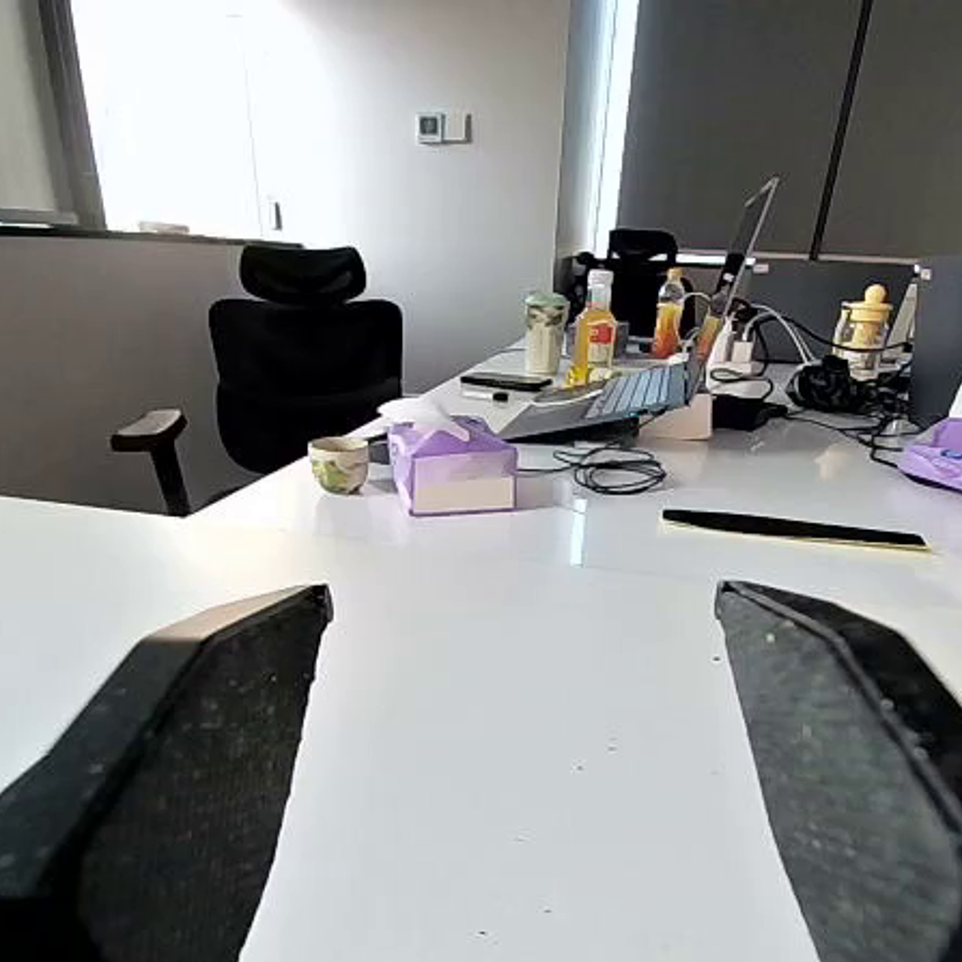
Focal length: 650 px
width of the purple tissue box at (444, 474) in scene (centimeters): 6.6
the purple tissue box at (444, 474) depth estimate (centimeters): 55.1
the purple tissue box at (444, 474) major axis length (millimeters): 107
